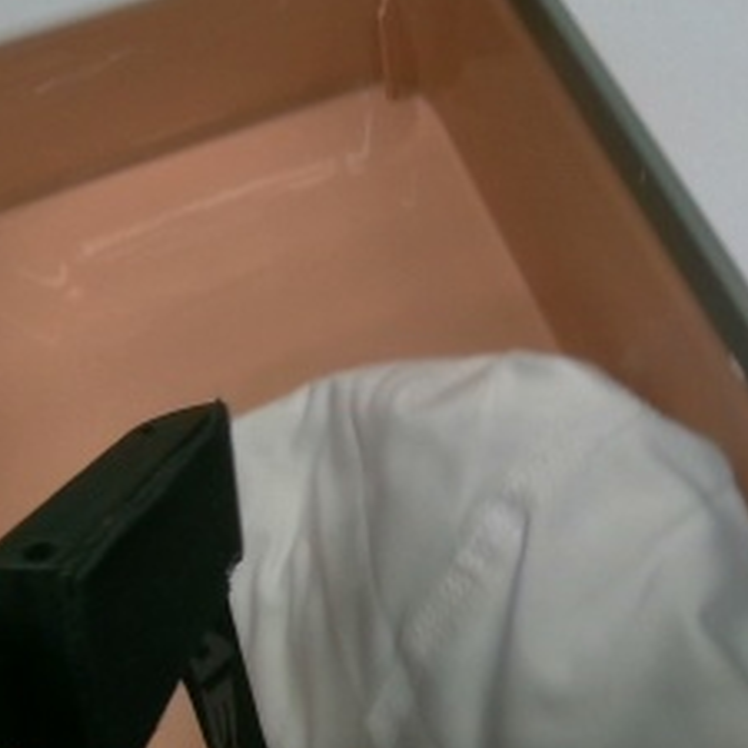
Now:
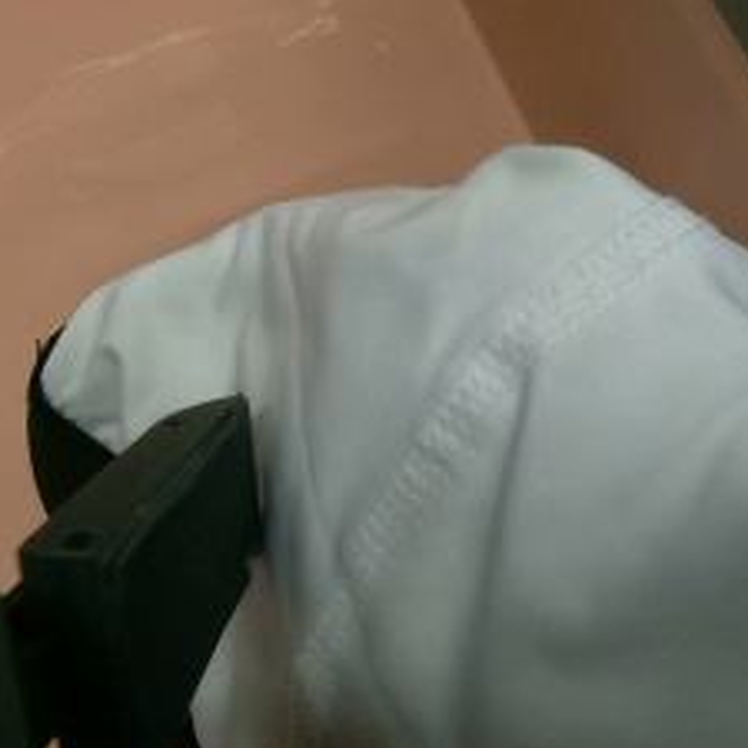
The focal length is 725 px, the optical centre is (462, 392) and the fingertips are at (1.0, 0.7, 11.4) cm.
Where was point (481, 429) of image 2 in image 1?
[498, 555]
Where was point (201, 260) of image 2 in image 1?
[280, 414]
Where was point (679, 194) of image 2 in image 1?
[633, 375]
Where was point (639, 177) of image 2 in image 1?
[605, 367]
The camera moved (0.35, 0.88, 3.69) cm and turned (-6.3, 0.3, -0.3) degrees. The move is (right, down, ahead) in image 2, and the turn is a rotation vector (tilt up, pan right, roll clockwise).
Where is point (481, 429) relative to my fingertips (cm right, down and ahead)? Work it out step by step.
Same point in image 1: (498, 555)
Lens distortion: small
With the camera's turn undone = (498, 555) rotated by (6.3, -0.3, 0.3) degrees = (493, 473)
Disparity in y = 473 - 429 = 44 px
Pixels from centre = 473 - 392 = 81 px
Depth = (focal length * move down - pixels from centre * move ahead) / disparity = (725 * 0.88 - 81 * 3.69) / 44 = (638 - 298.89) / 44 = 339.11 / 44 = 7.7 cm
Right of the camera = (x - centre x) * depth / focal length = (481 - 462) * 7.7 / 725 = 0.2 cm
Down from the camera = (y - centre y) * depth / focal length = (429 - 392) * 7.7 / 725 = 0.4 cm
Offset = (right, down, depth) - fingertips = (0.2, 0.4, 7.7) - (1.0, 0.7, 11.4) = (-0.8, -0.3, -3.7) cm
Between the fingers? maybe
